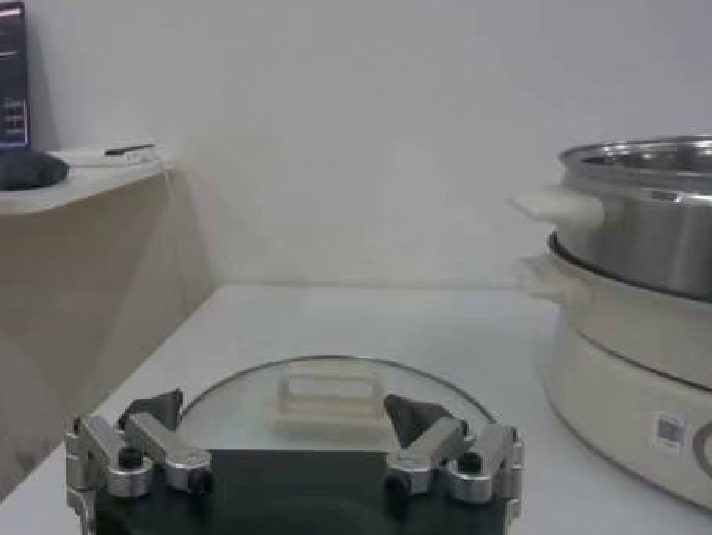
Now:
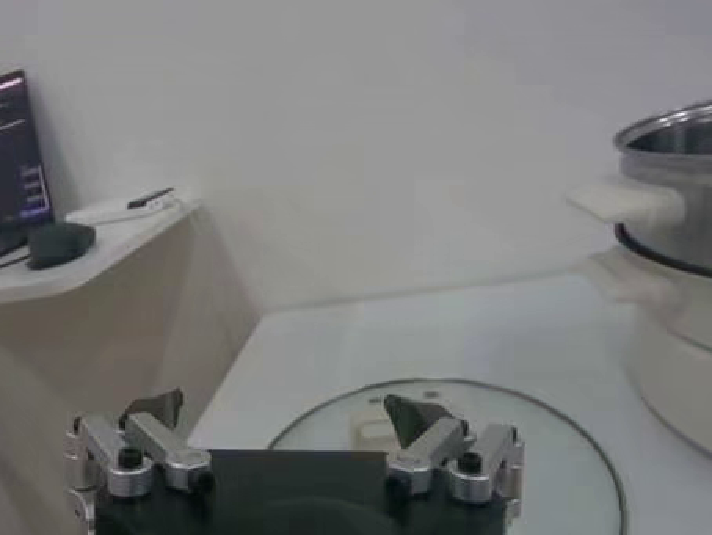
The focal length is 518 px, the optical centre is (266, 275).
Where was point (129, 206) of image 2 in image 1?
[107, 153]
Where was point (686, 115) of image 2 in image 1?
[626, 148]
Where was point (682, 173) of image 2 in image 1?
[610, 184]
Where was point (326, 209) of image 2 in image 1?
[298, 190]
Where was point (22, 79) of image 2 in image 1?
[21, 10]
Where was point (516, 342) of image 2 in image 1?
[450, 338]
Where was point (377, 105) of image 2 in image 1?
[361, 98]
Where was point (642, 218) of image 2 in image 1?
[566, 220]
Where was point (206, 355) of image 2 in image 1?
[159, 315]
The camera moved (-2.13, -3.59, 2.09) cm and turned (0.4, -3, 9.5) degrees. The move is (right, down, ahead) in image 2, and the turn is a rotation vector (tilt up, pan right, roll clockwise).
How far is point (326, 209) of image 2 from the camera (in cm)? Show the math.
In image 1: (298, 190)
Lens distortion: small
With the camera's turn undone = (298, 190) rotated by (-0.4, 3, -9.5) degrees = (311, 187)
Disparity in y = 187 - 209 = -22 px
Pixels from centre = 187 - 275 = -88 px
Depth = (focal length · move down - pixels from centre · move ahead) / disparity = (518 · (-3.59) - (-88) · 2.09) / (-22) = (-1859.62 - (-183.92)) / (-22) = -1675.7 / (-22) = 76.2 cm
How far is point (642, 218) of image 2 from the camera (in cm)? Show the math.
In image 1: (566, 220)
Lens distortion: small
With the camera's turn undone = (566, 220) rotated by (-0.4, 3, -9.5) degrees = (589, 169)
Disparity in x = 589 - 642 = -53 px
Pixels from centre = 589 - 266 = 323 px
Depth = (focal length · move right - pixels from centre · move ahead) / disparity = (518 · (-2.13) - 323 · 2.09) / (-53) = (-1103.34 - 675.07) / (-53) = -1778.41 / (-53) = 33.6 cm
